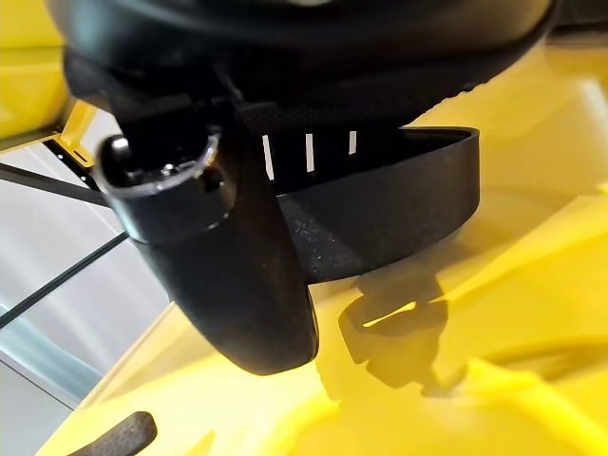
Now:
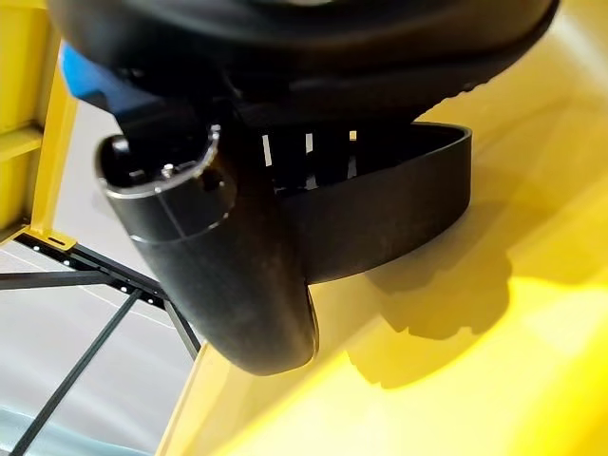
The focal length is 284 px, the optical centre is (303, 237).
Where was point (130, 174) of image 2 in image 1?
on the gripper
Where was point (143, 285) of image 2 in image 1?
hidden
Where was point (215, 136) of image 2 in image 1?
on the gripper
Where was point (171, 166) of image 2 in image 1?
on the gripper
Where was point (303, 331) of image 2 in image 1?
on the gripper
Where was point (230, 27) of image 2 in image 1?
on the gripper
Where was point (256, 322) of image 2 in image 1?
on the gripper
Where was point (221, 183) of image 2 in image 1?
on the gripper
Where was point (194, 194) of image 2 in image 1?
on the gripper
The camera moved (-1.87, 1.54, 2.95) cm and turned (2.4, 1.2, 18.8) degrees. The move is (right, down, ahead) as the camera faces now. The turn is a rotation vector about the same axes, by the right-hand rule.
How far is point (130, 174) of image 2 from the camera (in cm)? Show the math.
Match in image 1: it moves with the camera, so can't triangulate
Estimated depth ≈ 5.8 cm
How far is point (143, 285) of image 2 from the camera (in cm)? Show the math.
Match in image 1: hidden, so can't triangulate
Estimated depth ≈ 72.2 cm
